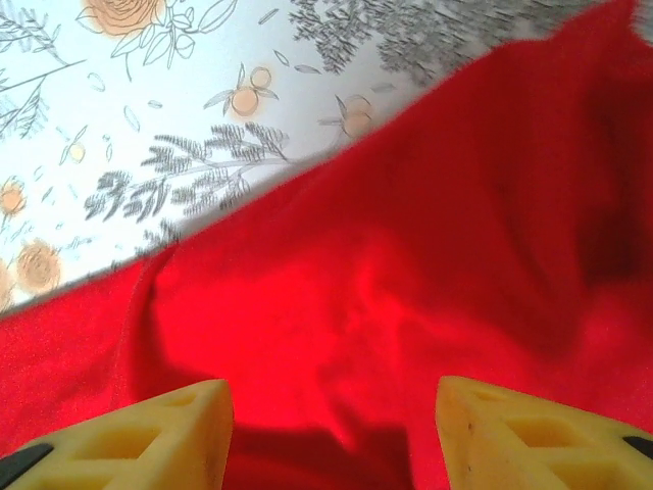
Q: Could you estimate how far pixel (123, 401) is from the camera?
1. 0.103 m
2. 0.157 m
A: 2
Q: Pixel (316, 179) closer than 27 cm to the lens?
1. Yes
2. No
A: 1
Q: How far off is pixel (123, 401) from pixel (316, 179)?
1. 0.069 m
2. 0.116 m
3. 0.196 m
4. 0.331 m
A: 2
